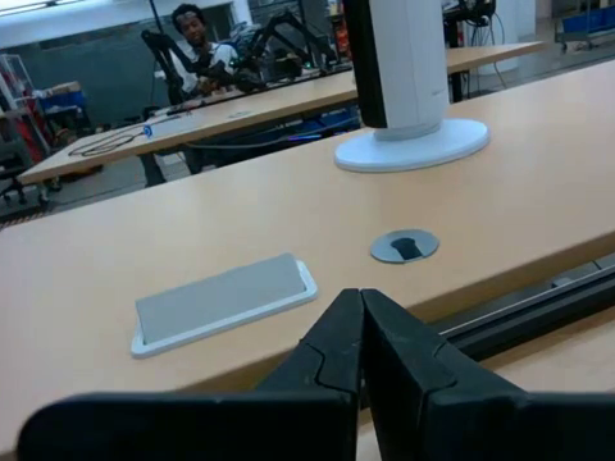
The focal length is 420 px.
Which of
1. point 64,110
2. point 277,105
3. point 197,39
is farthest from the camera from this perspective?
point 64,110

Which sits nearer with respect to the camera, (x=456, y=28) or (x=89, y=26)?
(x=456, y=28)

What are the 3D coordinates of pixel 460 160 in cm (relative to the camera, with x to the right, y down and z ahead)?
(24.2, -11.0, 64.6)

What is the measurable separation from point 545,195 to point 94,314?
530mm

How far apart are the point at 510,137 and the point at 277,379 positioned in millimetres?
750

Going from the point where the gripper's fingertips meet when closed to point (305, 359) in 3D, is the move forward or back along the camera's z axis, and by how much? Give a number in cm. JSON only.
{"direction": "back", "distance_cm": 4.2}

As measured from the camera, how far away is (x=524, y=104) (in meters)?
0.87

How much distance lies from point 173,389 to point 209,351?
0.141ft

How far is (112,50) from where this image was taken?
4.37 m

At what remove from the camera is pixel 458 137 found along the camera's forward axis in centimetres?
71.2

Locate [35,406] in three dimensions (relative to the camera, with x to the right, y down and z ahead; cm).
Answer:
(-21.8, 14.2, 33.7)

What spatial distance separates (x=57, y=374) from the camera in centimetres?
37.1

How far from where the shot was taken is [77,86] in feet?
14.24

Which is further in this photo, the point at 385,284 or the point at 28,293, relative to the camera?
the point at 28,293

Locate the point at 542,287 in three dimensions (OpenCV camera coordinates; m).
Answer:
(0.217, 0.053, 0.372)

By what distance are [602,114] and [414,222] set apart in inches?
18.92

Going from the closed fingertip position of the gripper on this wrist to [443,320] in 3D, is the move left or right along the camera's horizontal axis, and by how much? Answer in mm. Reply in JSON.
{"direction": "right", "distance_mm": 106}

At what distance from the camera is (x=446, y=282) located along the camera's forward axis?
0.36m

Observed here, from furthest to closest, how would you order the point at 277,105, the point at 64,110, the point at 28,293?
the point at 64,110 → the point at 277,105 → the point at 28,293

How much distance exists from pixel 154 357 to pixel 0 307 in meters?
0.29

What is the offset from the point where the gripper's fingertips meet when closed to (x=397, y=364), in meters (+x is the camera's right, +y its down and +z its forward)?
(0.001, 0.003, -0.039)

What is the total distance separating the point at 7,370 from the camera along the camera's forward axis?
395 millimetres

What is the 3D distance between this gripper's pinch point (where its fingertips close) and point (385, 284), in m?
0.28

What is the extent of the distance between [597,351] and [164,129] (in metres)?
1.67

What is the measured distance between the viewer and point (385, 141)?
76.5 cm

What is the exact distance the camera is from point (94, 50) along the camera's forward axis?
4329mm
